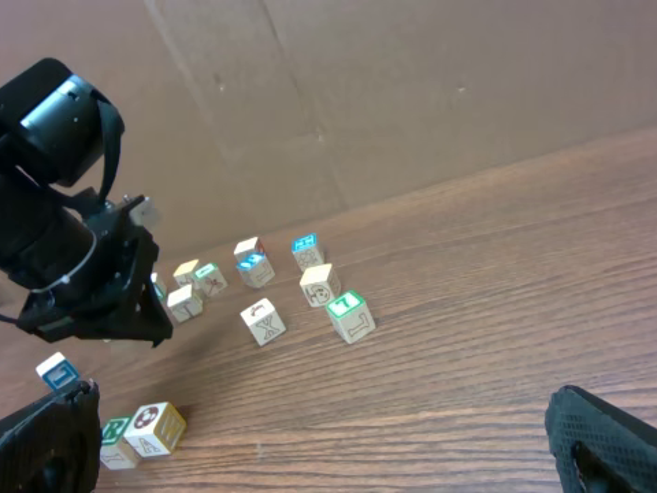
The left/right displacement of the pale football-picture cube seen at (156, 426) relative to the tool tip is 14cm to the left.
Only counting the approach direction, the pale football-picture cube seen at (156, 426) is forward of the fingertip plane by 19cm.
